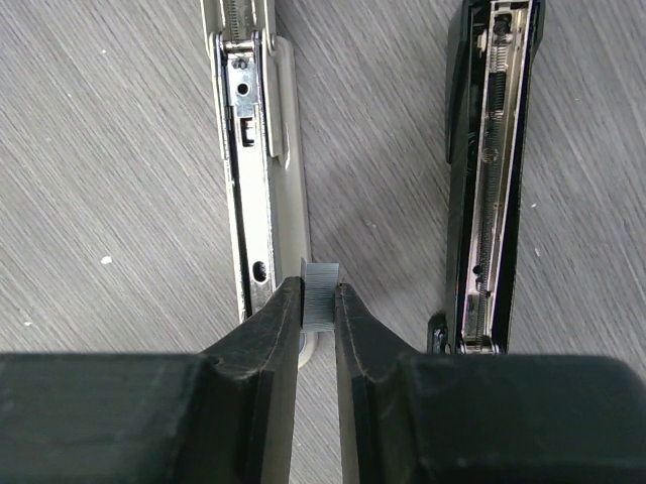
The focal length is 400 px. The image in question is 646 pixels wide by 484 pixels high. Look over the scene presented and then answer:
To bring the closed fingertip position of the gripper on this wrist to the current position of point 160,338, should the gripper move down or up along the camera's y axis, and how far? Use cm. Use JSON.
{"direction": "down", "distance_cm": 3.3}

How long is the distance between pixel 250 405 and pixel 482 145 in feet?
0.42

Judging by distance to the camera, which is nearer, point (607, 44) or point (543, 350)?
point (607, 44)

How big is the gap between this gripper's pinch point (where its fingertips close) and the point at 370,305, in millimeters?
51

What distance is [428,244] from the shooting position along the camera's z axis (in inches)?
7.15

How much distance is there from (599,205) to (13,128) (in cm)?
26.8

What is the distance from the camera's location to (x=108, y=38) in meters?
0.17

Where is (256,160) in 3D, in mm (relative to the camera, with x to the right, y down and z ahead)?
(-26, -31, 153)

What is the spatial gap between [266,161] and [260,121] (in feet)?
0.05

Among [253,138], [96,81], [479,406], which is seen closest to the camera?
[479,406]

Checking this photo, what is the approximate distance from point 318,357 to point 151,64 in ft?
0.52

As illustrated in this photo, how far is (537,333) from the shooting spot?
0.618ft

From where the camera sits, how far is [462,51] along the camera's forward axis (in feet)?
0.46

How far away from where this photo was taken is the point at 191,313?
0.20 m

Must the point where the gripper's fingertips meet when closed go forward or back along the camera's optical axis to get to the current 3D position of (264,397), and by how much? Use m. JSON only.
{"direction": "back", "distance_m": 0.093}

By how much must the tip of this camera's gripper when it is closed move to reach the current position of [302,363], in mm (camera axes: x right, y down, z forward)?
(-8, 44, 50)

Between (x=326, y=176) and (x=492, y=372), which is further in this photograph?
(x=326, y=176)

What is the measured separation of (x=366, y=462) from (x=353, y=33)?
15.6 centimetres

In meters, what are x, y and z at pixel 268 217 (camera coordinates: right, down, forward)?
(-0.022, -0.010, 0.158)

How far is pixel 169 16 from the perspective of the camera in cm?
16.5

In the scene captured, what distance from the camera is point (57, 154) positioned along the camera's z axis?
0.18 m

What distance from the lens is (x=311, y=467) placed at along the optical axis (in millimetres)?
220

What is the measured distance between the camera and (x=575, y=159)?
0.548ft

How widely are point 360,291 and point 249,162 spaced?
8.1 centimetres

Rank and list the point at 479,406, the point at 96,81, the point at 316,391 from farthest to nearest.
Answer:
the point at 316,391 → the point at 96,81 → the point at 479,406

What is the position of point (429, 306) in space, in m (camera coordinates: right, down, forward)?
(0.050, 0.031, 0.189)

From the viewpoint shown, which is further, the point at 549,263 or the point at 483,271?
the point at 549,263
